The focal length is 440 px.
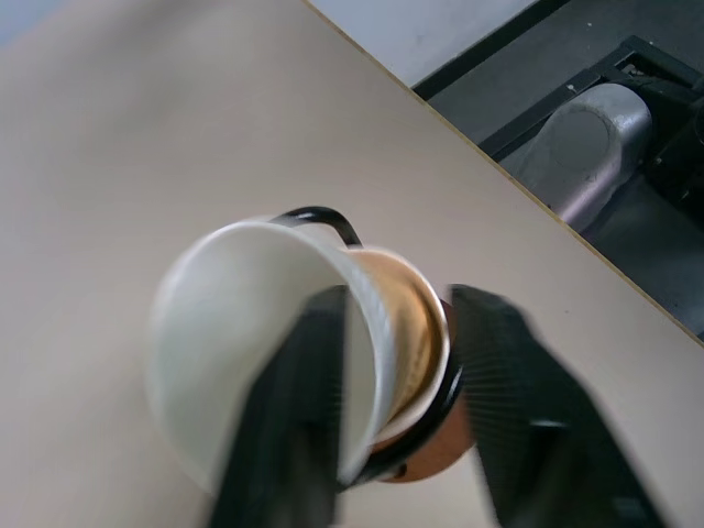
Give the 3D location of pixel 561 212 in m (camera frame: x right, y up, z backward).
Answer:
(0.199, 0.052, -0.413)

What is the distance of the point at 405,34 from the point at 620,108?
0.682 m

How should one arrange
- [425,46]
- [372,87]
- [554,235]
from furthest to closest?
[425,46], [372,87], [554,235]

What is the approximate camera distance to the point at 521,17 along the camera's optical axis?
102.9cm

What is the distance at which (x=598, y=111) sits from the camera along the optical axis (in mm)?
359

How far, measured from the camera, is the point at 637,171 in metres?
0.393

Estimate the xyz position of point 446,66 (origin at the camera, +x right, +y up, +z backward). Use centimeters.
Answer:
(22.4, 48.6, -103.9)

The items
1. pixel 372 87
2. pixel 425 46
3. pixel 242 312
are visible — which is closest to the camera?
pixel 242 312

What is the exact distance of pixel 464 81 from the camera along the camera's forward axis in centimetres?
107.6

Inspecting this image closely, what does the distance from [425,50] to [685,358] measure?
0.934 m

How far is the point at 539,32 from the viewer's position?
1.061 metres

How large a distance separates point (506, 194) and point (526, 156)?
0.186 m

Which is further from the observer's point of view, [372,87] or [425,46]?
[425,46]

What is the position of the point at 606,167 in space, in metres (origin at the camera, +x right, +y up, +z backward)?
(0.221, 0.087, -0.374)

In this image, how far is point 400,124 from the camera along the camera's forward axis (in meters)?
0.309

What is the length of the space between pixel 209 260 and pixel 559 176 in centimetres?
36.5

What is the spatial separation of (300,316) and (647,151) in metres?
0.422

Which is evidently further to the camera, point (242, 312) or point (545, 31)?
point (545, 31)

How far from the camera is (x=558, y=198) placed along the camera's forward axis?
1.342 feet

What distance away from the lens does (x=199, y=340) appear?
0.460 feet

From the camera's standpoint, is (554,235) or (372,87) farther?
(372,87)

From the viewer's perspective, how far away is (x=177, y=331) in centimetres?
13.6

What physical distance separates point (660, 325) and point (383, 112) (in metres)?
0.220
